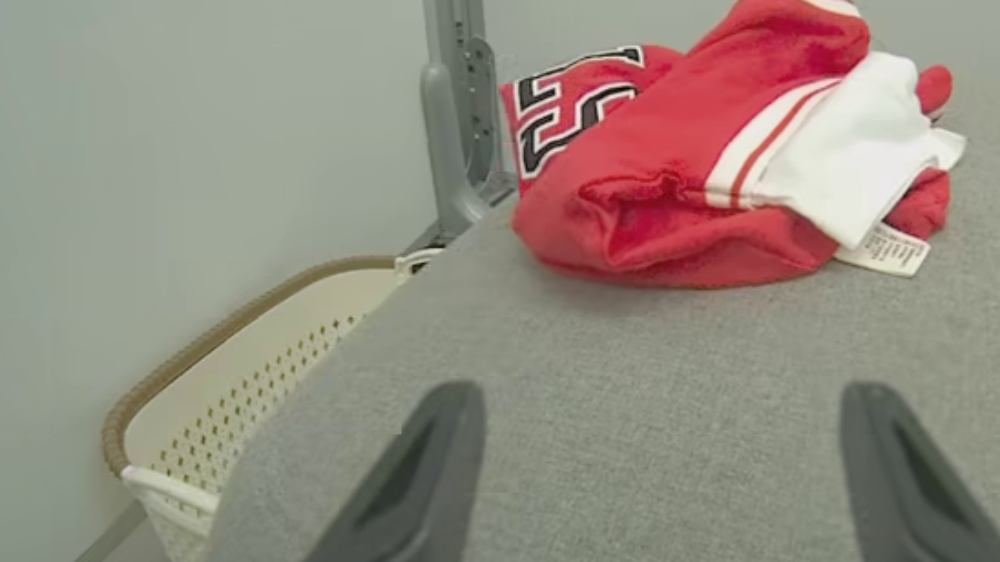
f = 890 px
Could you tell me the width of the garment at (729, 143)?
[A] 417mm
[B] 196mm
B

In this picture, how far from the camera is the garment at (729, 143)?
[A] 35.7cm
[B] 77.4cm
A

